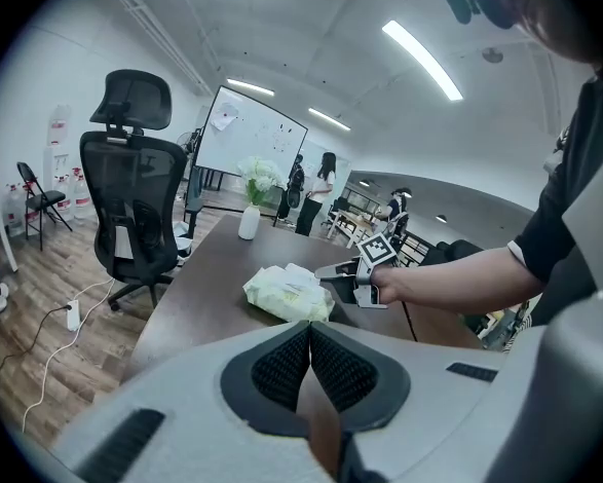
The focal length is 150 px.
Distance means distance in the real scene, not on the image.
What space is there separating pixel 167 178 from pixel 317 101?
16.468 ft

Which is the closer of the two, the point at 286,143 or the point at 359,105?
the point at 286,143

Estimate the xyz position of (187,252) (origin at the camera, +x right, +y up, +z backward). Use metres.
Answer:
(-0.693, -0.063, -0.826)

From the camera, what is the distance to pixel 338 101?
337.0 cm

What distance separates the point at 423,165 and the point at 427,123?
110.0cm

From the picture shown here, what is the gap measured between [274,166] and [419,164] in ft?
13.025

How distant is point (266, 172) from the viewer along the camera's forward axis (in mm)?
424

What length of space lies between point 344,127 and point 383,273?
4.631 metres

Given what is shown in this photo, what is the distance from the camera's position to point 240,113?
136.0 cm

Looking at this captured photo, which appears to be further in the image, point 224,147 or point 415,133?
point 415,133

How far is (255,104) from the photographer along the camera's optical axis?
137.8 centimetres

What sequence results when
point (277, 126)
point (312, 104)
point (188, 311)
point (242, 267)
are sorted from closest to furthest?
point (188, 311) < point (242, 267) < point (277, 126) < point (312, 104)

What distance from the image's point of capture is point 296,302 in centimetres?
27.9

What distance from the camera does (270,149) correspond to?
1754mm

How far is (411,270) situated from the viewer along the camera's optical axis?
0.893 feet

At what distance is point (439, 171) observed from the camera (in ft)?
7.767

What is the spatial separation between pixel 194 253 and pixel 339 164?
5496 millimetres

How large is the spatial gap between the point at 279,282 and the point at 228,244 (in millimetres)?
267

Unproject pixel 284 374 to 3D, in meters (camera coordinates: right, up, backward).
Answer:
(-0.010, -0.075, -0.071)

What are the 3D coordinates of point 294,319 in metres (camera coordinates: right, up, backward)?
(-0.015, -0.151, -0.281)

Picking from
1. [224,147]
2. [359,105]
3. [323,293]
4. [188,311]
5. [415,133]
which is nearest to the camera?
[188,311]

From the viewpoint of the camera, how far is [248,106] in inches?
53.29

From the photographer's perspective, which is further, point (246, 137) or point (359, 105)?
point (359, 105)
